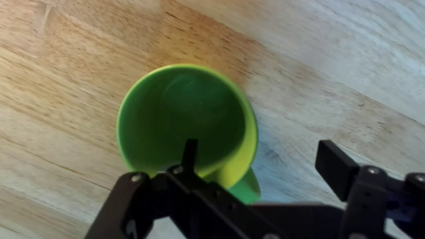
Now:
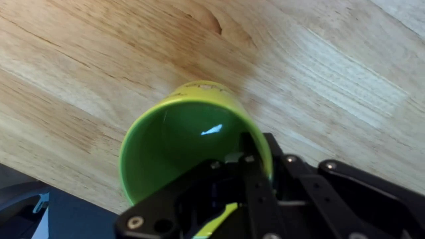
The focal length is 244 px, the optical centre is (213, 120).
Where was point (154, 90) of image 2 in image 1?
hidden
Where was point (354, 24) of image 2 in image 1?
[388, 137]
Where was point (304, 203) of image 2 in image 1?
on the gripper
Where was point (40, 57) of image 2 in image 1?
[65, 184]
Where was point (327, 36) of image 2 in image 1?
[360, 150]
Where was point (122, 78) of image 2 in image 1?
hidden
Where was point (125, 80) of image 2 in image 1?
hidden
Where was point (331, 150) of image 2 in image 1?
out of view
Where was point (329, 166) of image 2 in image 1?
on the gripper
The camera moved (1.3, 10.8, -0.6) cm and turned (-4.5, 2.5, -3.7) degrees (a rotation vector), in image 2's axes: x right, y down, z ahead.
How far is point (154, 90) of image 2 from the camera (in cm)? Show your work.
In image 1: hidden, so can't triangulate
Depth by eye: about 27.8 cm
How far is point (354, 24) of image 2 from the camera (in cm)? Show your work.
In image 1: (388, 137)
Lens distortion: small
Without the rotation = (388, 137) rotated by (4.5, -2.5, 3.7) degrees = (371, 128)
Parallax in y = 128 - 24 = 104 px
Pixels from centre = 128 - 120 = 8 px
Depth = (focal length * move down - pixels from centre * move ahead) / parallax = (244 * 10.8 - 8 * (-0.6)) / 104 = (2635.2 - (-4.8)) / 104 = 2640 / 104 = 25.4 cm
